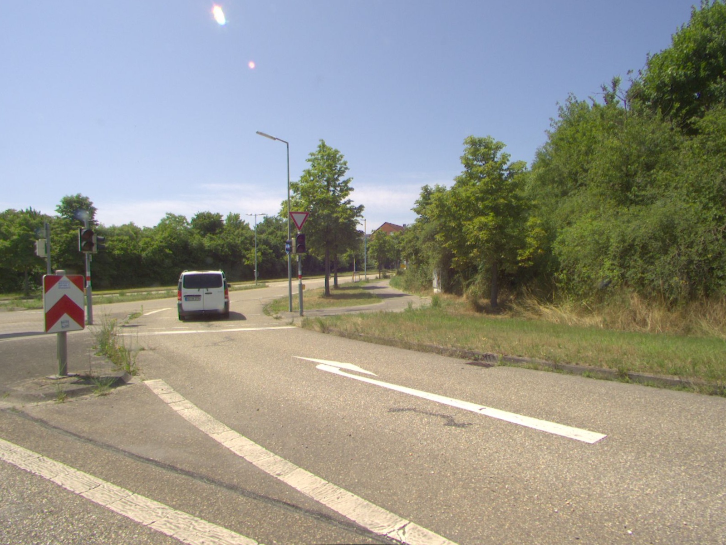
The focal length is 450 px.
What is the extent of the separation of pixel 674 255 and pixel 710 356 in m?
5.68

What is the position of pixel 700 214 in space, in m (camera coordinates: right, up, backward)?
(9.35, 1.55, -12.48)

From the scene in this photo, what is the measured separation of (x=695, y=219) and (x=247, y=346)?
12.3 meters

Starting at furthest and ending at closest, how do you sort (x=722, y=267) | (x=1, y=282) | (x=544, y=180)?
(x=1, y=282) > (x=544, y=180) > (x=722, y=267)

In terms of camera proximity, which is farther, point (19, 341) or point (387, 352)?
point (19, 341)

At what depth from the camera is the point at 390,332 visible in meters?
11.3

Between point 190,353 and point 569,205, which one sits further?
point 569,205

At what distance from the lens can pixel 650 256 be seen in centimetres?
1318

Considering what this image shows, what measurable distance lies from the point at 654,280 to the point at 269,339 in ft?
36.6

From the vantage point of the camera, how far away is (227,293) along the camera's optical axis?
16.6m

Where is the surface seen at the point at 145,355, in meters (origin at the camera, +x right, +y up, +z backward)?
(-4.25, -1.57, -8.63)

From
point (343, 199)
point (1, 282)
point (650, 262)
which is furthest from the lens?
point (1, 282)

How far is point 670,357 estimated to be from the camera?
24.0ft

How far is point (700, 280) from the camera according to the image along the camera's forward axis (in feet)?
39.8

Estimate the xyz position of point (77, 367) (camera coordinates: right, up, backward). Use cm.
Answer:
(-416, -134, -642)

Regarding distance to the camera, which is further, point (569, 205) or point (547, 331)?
point (569, 205)

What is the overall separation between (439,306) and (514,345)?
9.41m

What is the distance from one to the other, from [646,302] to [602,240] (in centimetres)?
282

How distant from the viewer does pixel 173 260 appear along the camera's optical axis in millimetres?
64144

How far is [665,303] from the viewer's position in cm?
1215

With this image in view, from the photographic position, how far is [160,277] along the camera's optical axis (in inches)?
2398

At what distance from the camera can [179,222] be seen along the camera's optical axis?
219 feet

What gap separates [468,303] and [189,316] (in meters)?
11.3
